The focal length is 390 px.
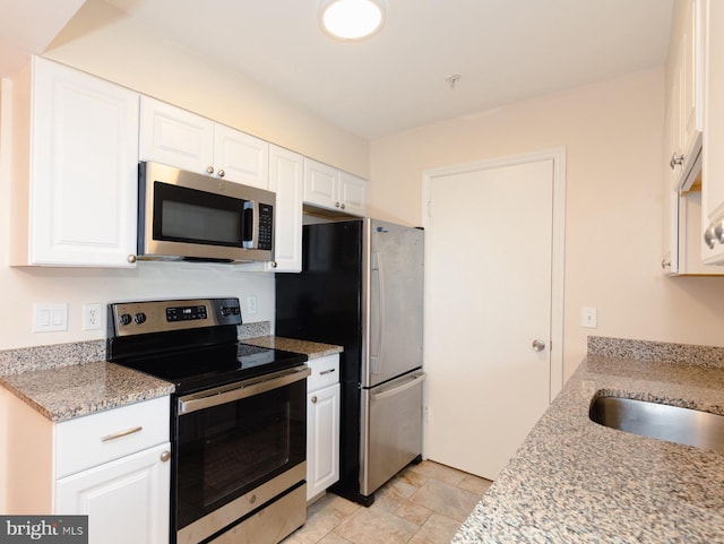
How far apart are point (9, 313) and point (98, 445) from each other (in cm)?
73

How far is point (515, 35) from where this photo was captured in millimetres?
1776

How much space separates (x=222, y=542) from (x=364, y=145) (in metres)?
2.67

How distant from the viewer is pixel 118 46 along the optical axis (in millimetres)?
1629

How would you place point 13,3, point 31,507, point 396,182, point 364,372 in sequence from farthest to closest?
point 396,182
point 364,372
point 31,507
point 13,3

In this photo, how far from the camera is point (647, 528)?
0.64 meters

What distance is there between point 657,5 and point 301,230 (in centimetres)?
194

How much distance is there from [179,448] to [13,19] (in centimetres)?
155

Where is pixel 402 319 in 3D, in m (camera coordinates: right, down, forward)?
(0.26, 0.31, 2.53)

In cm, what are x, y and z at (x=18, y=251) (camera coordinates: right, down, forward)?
(-132, -8, 150)

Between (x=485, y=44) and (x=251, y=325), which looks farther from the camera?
(x=251, y=325)

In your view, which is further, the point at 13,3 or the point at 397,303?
the point at 397,303

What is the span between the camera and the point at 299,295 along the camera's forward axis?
250cm

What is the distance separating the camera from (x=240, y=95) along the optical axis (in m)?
2.14

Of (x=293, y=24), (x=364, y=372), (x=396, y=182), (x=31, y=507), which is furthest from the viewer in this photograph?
(x=396, y=182)

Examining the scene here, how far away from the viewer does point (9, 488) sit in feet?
5.14

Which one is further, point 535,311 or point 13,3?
point 535,311

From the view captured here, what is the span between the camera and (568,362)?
2270 mm

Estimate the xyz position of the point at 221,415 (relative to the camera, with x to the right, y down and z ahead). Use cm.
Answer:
(-59, 60, 162)

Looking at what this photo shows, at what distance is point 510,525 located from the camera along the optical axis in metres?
0.65

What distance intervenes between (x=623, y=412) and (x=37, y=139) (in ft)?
7.80

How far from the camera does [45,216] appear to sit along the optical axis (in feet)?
4.66

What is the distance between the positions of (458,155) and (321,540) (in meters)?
2.43
